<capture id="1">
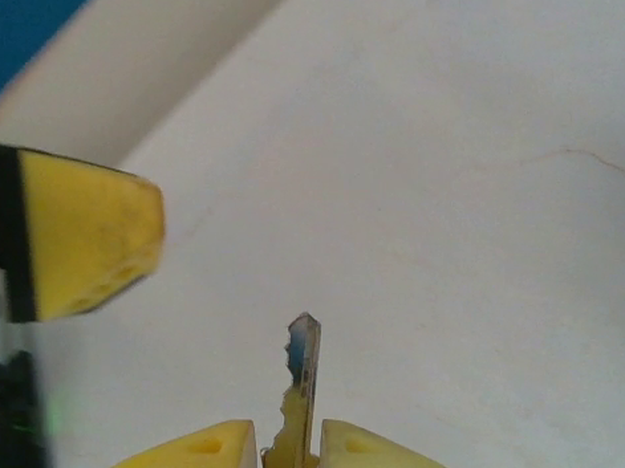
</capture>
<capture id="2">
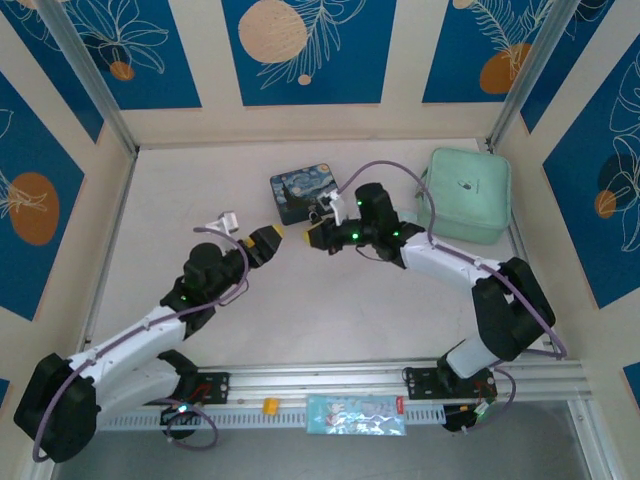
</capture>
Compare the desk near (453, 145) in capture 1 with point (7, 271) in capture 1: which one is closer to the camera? point (7, 271) in capture 1
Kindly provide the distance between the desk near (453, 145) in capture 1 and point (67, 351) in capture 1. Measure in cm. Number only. 37.0
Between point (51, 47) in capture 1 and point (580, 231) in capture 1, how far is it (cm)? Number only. 53.7
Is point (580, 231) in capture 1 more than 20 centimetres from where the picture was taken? Yep
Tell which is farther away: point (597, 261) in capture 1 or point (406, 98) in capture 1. point (406, 98) in capture 1
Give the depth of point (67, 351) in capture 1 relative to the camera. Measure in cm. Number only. 45.4
